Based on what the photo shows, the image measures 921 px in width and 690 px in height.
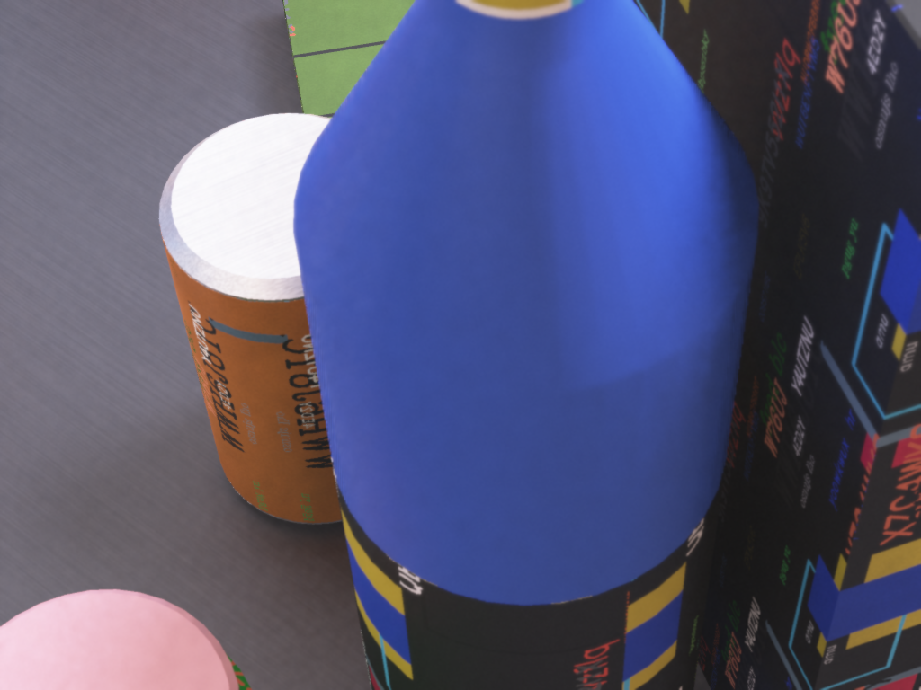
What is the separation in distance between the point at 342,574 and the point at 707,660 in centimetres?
11.4

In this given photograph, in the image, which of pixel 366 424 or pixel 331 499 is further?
pixel 331 499

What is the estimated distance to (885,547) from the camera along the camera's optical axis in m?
0.404

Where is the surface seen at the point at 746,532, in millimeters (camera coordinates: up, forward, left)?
(-46, 469, -71)

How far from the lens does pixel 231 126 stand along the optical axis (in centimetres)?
52.3

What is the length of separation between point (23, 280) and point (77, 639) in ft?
0.759

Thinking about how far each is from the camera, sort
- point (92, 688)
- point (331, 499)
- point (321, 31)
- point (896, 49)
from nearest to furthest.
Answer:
point (896, 49) → point (92, 688) → point (331, 499) → point (321, 31)

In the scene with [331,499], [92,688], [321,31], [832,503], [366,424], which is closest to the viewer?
[366,424]

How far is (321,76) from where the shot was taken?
2.201 feet

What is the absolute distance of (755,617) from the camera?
0.484 meters

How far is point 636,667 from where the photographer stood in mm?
434

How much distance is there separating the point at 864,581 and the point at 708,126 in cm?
12.5

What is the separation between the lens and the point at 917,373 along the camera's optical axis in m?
0.350

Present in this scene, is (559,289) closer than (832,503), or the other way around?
(559,289)

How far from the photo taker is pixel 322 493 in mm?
570

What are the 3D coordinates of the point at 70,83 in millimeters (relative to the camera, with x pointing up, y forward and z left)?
(97, 705, 145)

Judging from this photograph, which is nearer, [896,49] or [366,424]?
[896,49]

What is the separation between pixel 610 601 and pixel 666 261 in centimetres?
9.9

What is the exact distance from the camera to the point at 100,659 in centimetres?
44.3

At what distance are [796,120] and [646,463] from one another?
0.232ft

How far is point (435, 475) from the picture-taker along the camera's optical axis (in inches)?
14.25

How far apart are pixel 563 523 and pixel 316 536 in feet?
0.747

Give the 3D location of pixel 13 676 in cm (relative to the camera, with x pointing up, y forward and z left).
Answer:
(-7.7, 44.1, 10.4)
